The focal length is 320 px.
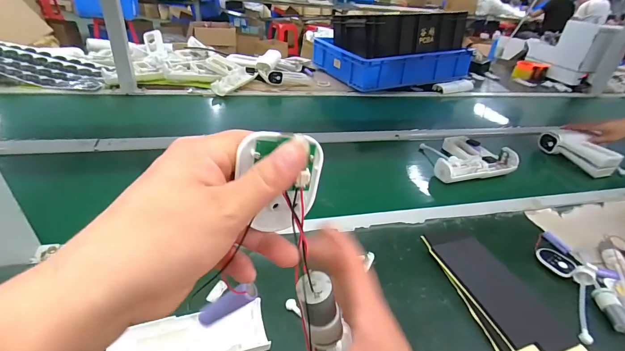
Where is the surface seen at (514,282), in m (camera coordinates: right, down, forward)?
(0.312, 0.165, 0.498)

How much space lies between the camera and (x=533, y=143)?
36.89 inches

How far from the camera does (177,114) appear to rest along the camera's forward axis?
114.8cm

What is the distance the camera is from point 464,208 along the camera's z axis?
695 millimetres

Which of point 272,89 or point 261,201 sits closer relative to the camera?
point 261,201

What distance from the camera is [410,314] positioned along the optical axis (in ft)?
1.505

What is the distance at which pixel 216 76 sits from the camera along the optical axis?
3.736 feet

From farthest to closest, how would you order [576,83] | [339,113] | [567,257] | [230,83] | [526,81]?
[526,81], [576,83], [339,113], [230,83], [567,257]

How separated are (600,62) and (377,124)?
1.017m

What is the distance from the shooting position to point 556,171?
0.892 m

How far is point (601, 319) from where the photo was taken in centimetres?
48.1

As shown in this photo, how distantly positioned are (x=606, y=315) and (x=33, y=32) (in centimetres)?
262.6

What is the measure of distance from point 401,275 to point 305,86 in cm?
88.2

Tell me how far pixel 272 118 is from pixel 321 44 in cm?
40.8

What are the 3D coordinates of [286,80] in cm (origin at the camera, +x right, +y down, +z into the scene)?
(-9.6, -35.7, 120.4)

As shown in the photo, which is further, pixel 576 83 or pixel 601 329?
pixel 576 83

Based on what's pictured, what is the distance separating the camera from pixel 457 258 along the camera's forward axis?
1.760ft

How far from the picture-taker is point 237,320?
0.404m

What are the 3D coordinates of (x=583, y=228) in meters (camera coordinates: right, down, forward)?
(0.531, 0.105, 0.631)

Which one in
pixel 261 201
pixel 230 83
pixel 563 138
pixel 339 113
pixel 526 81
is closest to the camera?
pixel 261 201

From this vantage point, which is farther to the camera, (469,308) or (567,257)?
(567,257)

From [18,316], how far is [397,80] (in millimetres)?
1291

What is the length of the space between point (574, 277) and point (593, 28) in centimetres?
138.5
